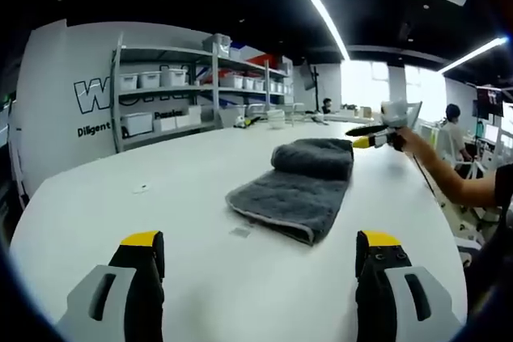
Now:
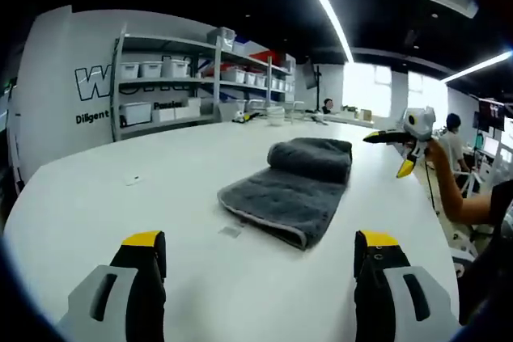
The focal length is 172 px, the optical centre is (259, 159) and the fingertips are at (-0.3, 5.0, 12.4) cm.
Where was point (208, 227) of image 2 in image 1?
[218, 229]
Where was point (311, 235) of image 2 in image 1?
[317, 231]
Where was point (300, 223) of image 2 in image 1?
[307, 220]
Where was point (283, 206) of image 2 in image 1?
[289, 205]
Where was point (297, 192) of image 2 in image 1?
[302, 191]
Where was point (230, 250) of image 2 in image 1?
[238, 250]
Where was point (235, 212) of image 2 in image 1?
[244, 213]
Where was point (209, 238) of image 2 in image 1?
[218, 240]
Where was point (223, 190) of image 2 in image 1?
[231, 194]
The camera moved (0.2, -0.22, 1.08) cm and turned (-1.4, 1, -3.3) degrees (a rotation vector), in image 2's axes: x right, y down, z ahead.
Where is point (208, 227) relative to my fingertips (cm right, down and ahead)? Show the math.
In image 1: (218, 229)
Lens distortion: small
With the camera's turn undone = (218, 229) rotated by (1.4, -1, 3.3) degrees = (211, 222)
Disparity in y = 222 - 227 = -5 px, too small to triangulate
Estimated depth ≈ 20.2 cm
Right of the camera ≈ -6.5 cm
Down from the camera ≈ 8.8 cm
From the fingertips = (right, down, depth) - fingertips = (-6.5, 8.8, 20.2) - (-0.3, 5.0, 12.4) = (-6.2, 3.8, 7.8) cm
Between the fingers? no
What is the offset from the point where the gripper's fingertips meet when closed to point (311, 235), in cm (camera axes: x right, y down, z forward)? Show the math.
In image 1: (317, 231)
Lens distortion: small
With the camera's turn undone = (317, 231) rotated by (1.4, -1, 3.3) degrees = (309, 229)
Disparity in y = 229 - 235 = -6 px, too small to triangulate
Estimated depth ≈ 17.5 cm
Right of the camera ≈ 5.9 cm
Down from the camera ≈ 8.7 cm
From the fingertips = (right, down, depth) - fingertips = (5.9, 8.7, 17.5) - (-0.3, 5.0, 12.4) = (6.2, 3.7, 5.1) cm
Between the fingers? no
